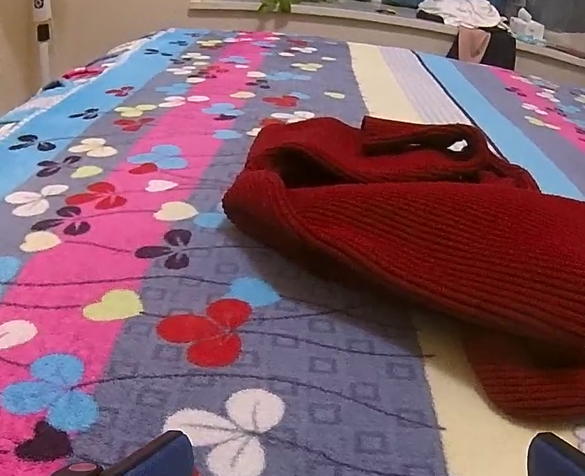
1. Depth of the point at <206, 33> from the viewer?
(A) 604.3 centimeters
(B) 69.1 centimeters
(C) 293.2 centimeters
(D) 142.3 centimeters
D
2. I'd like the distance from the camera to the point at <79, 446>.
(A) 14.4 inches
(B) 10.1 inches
B
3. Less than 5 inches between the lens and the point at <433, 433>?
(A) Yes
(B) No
B
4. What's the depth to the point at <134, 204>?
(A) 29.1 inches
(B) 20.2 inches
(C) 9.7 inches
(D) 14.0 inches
B
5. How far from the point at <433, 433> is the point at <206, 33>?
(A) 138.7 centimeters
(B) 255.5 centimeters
A
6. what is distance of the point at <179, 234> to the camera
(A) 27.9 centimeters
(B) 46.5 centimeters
B
